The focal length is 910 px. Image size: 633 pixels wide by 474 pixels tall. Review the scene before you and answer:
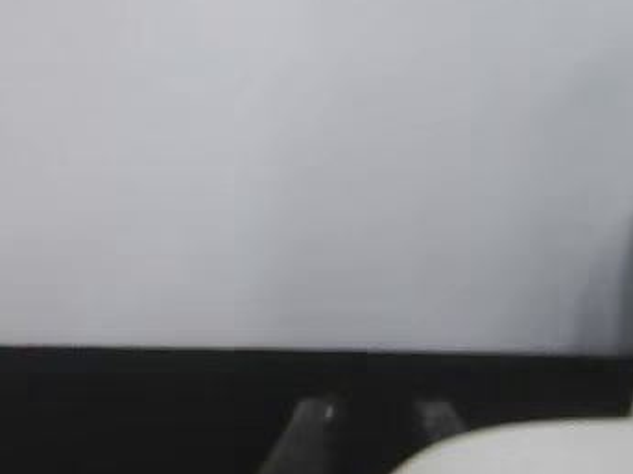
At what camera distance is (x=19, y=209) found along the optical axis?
40.2 cm

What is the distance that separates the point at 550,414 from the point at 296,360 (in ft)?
0.36

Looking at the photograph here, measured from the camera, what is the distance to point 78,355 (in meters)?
0.40

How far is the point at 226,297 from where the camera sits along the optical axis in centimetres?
40.6

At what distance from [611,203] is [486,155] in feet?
0.18

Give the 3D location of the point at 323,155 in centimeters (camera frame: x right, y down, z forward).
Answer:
(0.3, -3.4, 37.4)

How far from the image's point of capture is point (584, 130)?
13.77 inches

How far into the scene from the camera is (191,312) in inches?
16.14

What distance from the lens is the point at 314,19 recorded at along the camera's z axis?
1.143ft

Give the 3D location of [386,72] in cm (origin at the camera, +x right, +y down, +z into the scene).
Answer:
(2.7, -6.4, 35.3)

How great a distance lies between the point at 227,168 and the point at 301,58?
5.9 cm

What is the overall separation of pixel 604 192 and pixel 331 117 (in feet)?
0.37

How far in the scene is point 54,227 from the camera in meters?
0.40

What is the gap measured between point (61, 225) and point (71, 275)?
24 millimetres

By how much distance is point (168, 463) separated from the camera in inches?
13.28

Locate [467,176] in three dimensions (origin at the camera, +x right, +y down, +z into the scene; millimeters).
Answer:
(61, -25, 366)

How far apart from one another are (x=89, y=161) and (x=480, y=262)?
172mm

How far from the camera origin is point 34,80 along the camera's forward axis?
37.8 cm
